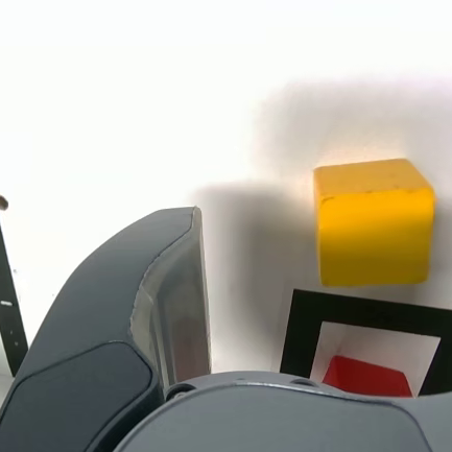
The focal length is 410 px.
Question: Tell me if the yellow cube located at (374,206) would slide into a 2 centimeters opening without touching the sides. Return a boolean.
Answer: False

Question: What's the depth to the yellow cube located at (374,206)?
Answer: 15.0 centimeters

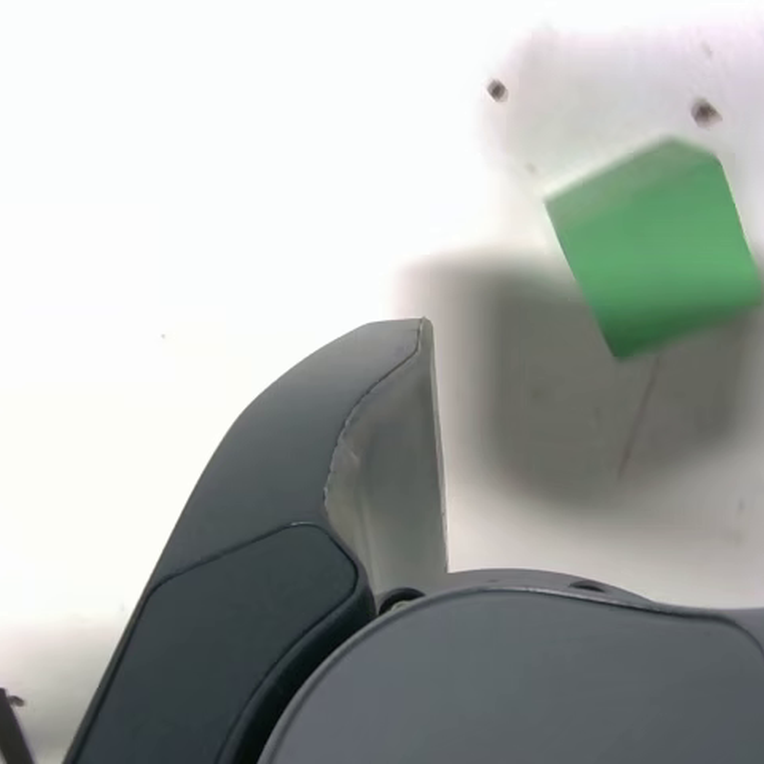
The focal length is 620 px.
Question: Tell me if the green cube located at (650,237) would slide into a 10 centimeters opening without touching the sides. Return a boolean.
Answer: True

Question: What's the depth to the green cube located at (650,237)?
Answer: 15.2 centimeters

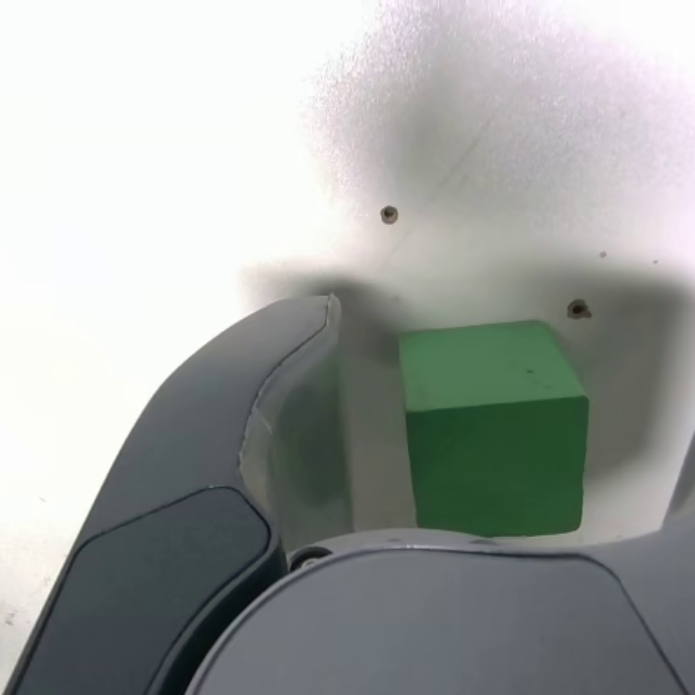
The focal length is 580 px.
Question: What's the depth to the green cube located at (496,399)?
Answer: 12.8 centimeters

